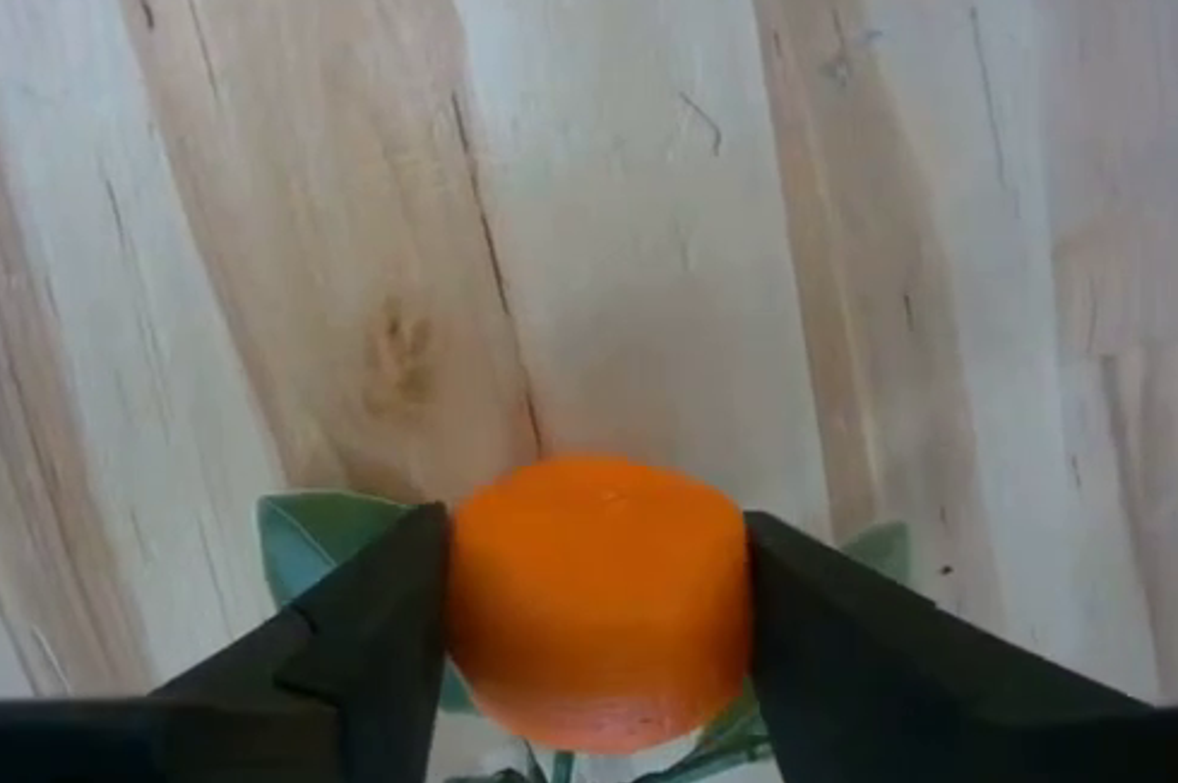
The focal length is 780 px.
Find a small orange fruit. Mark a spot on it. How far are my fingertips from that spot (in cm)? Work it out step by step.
Where the fingertips would meet: at (591, 541), depth: about 11.0 cm
Small orange fruit: at (597, 601), depth: about 8.9 cm
Ahead = object depth - fingertip depth = 8.9 - 11.0 = -2.1 cm
Right of the fingertips: about -0.1 cm
Down from the fingertips: about 0.3 cm
Total distance = sqrt(ahead^2 + right^2 + down^2) = sqrt((-2.1)^2 + (-0.1)^2 + 0.3^2) = 2.1 cm
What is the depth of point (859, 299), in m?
0.125
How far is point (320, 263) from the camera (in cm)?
11.0
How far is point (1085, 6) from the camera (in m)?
0.122
